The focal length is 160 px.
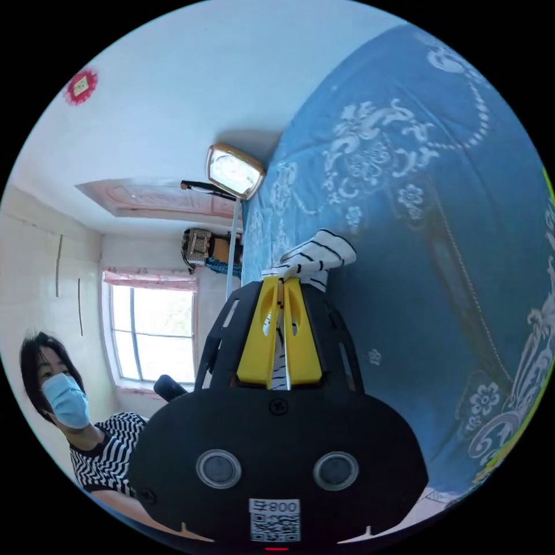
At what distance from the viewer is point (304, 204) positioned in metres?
0.484

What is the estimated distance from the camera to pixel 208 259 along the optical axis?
2792 millimetres

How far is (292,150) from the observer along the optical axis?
1.874ft

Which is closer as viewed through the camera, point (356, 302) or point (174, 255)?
point (356, 302)

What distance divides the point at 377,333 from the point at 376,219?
200mm

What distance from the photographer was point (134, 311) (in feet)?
10.003

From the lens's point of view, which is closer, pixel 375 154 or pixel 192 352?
pixel 375 154

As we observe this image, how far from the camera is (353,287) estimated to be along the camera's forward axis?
297 millimetres

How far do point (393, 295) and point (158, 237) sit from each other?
162.44 inches

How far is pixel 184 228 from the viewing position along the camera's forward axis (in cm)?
257.3

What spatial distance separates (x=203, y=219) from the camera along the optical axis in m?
2.311

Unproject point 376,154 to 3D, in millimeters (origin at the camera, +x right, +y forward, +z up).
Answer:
(196, 230, 260)

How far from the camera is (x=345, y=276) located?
0.319m

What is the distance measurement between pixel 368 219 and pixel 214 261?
295.5 cm

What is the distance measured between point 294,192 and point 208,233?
250.2 cm

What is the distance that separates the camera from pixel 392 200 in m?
0.217

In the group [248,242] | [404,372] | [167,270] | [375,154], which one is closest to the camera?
[404,372]

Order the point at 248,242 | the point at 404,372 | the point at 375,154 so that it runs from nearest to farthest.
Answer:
1. the point at 404,372
2. the point at 375,154
3. the point at 248,242

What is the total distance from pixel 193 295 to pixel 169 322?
102.1 centimetres

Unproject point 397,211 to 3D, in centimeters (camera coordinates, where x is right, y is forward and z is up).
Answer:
(19.3, 20.9, 11.8)

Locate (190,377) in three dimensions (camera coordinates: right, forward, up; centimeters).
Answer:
(-245.8, 360.0, -259.0)

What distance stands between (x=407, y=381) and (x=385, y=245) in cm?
22.2

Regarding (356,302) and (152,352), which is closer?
(356,302)
